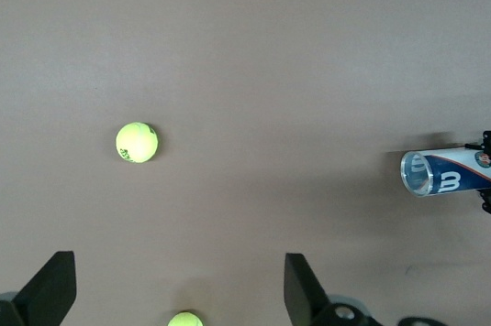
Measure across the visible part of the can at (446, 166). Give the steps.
True span ≈ 7.1 cm
Opposite edges: (444, 148), (449, 192)
Span in the image = √((449 - 444)² + (192 - 148)²) = 44 px
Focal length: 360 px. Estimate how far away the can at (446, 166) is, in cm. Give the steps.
Depth = focal length × true span / span in the image = 360 × 7.1 / 44 = 58.1 cm
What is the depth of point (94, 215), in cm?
64.8
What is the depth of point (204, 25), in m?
0.61
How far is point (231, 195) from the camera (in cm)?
64.0
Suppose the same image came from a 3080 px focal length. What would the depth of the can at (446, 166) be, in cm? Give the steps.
Depth = focal length × true span / span in the image = 3080 × 7.1 / 44 = 497.0 cm
